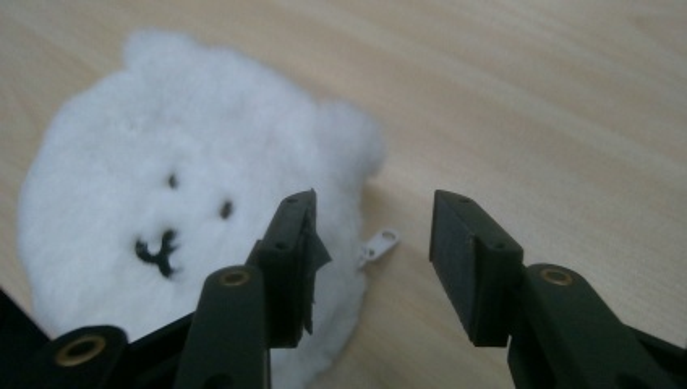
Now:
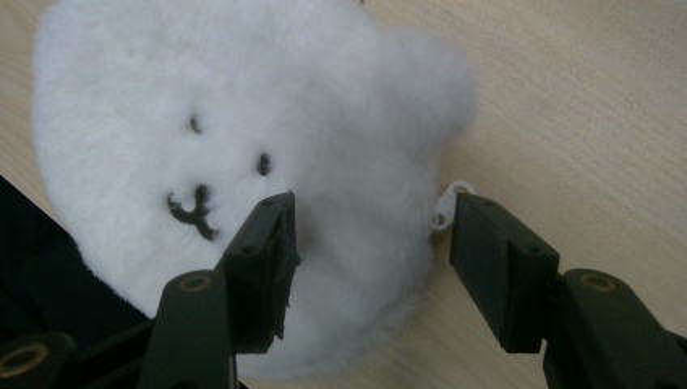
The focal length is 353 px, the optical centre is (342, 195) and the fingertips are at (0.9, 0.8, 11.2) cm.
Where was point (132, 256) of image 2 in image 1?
[89, 295]
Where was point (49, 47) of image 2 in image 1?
[65, 122]
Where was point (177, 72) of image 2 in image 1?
[166, 140]
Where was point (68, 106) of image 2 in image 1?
[66, 165]
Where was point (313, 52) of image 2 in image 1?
[271, 120]
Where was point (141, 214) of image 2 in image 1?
[108, 255]
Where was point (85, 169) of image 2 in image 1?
[64, 216]
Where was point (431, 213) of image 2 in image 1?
[364, 247]
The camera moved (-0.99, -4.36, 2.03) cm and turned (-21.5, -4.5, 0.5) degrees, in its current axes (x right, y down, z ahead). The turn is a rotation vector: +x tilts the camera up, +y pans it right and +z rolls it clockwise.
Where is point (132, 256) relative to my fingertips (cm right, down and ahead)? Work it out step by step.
In image 1: (89, 295)
Lens distortion: small
Corrected for the turn = (89, 295) rotated by (21.5, 4.5, -0.5) degrees = (136, 160)
Shift in y = 160 - 256 = -96 px
Pixels from centre = 160 - 195 = -35 px
Depth = (focal length · move down - pixels from centre · move ahead) / shift = (353 · (-4.36) - (-35) · 2.03) / (-96) = (-1539.08 - (-71.05)) / (-96) = -1468.03 / (-96) = 15.3 cm
Right of the camera = (x - centre x) · depth / focal length = (132 - 342) · 15.3 / 353 = -9.1 cm
Down from the camera = (y - centre y) · depth / focal length = (256 - 195) · 15.3 / 353 = 2.6 cm
Offset = (right, down, depth) - fingertips = (-9.1, 2.6, 15.3) - (0.9, 0.8, 11.2) = (-10.0, 1.8, 4.1) cm
Would the fingertips close on that exact spot? no
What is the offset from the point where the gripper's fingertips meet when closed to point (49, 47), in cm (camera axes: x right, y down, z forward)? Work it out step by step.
In image 1: (65, 122)
Lens distortion: small
Corrected for the turn = (65, 122) rotated by (21.5, 4.5, -0.5) degrees = (67, -23)
Shift in y = -23 - 47 = -70 px
Pixels from centre = -23 - 195 = -218 px
Depth = (focal length · move down - pixels from centre · move ahead) / shift = (353 · (-4.36) - (-218) · 2.03) / (-70) = (-1539.08 - (-442.54)) / (-70) = -1096.54 / (-70) = 15.7 cm
Right of the camera ≈ -13.2 cm
Down from the camera ≈ -6.7 cm
Offset = (right, down, depth) - fingertips = (-13.2, -6.7, 15.7) - (0.9, 0.8, 11.2) = (-14.1, -7.5, 4.5) cm
Would the fingertips close on that exact spot? no
